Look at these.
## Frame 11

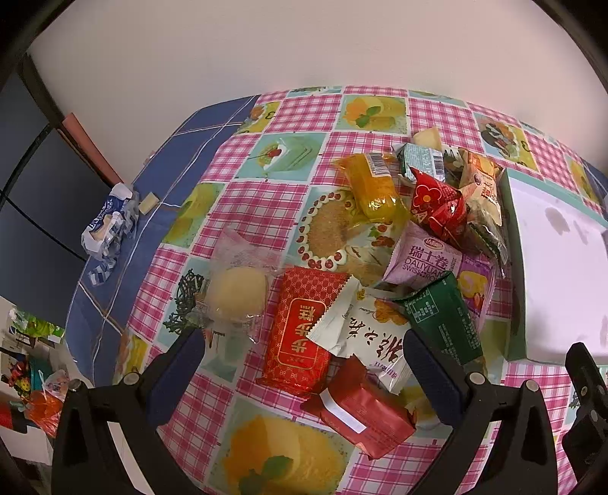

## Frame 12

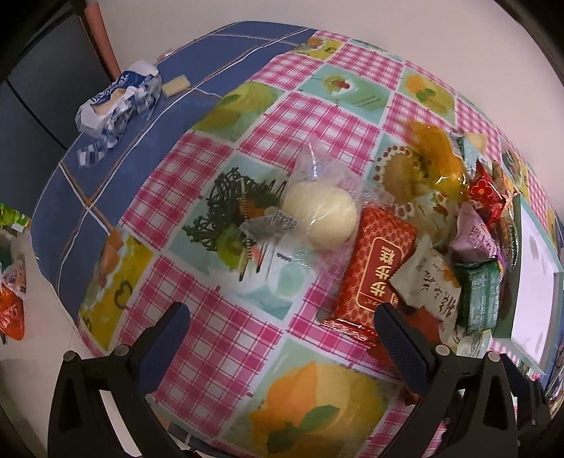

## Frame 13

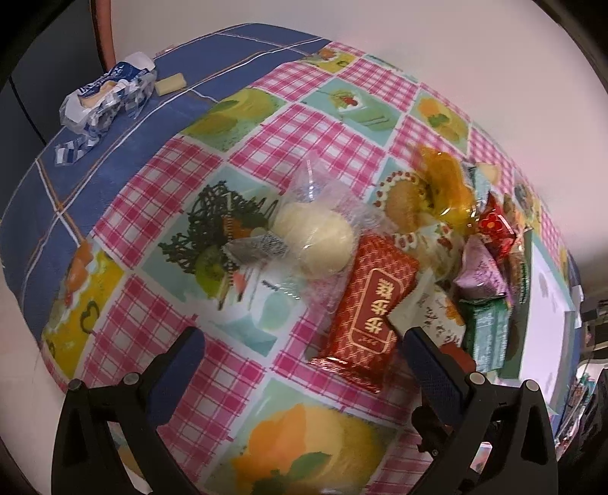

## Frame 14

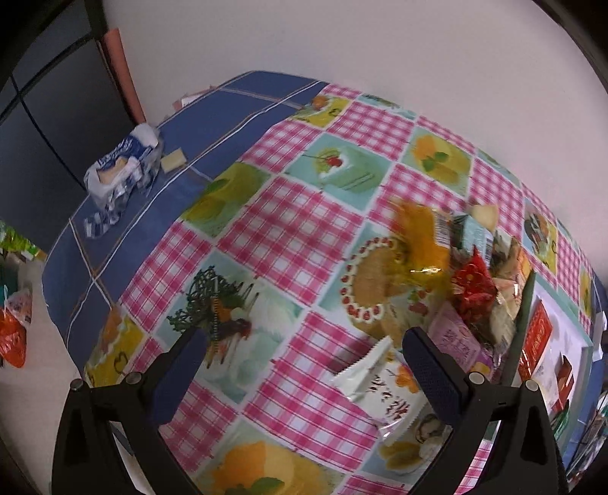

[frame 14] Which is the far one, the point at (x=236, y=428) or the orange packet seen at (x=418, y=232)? the orange packet seen at (x=418, y=232)
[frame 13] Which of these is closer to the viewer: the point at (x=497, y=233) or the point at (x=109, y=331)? the point at (x=109, y=331)
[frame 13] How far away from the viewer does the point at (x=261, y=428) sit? 5 in
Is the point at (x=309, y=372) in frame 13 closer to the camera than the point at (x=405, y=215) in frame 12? yes
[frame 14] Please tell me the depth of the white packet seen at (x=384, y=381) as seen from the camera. 7 in
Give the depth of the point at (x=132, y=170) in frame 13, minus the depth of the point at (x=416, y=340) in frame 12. 4 in
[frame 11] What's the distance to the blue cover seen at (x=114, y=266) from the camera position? 12 in
